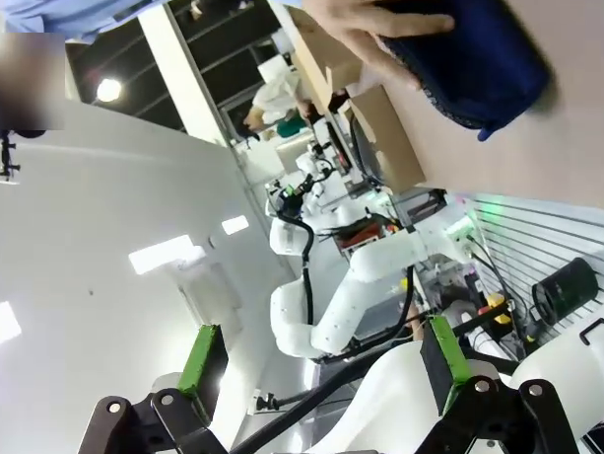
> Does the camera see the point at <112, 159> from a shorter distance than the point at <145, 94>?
yep
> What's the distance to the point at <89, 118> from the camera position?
~9.0 ft
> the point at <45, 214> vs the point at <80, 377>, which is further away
the point at <45, 214>
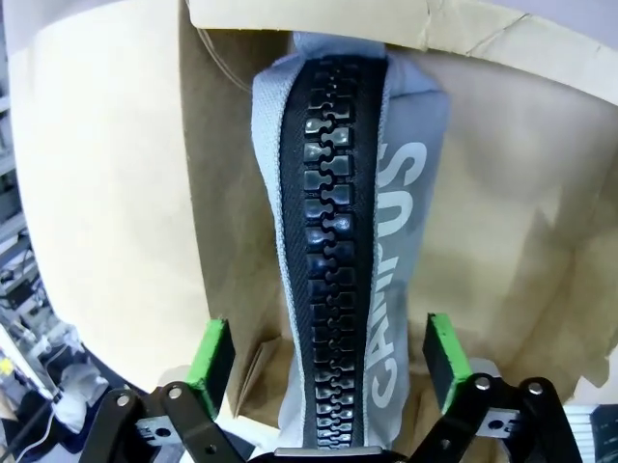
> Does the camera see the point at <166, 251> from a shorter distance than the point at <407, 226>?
yep
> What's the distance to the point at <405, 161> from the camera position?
~0.5 ft
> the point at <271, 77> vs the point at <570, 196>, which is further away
the point at <570, 196>
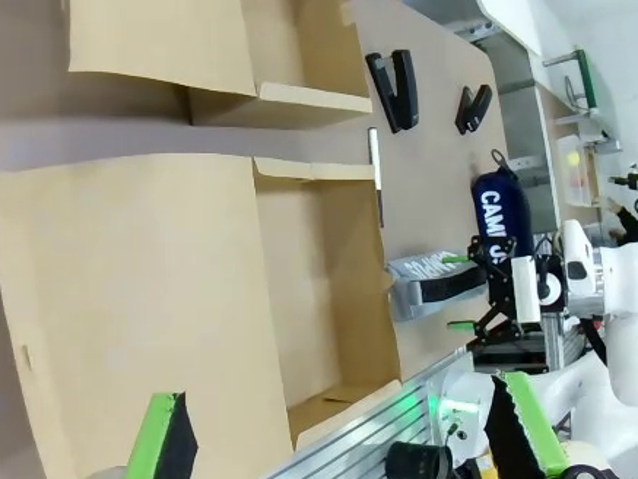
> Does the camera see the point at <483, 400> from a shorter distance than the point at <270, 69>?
nope
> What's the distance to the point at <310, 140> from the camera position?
~2.0 ft
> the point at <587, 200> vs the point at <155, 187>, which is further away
the point at <587, 200>
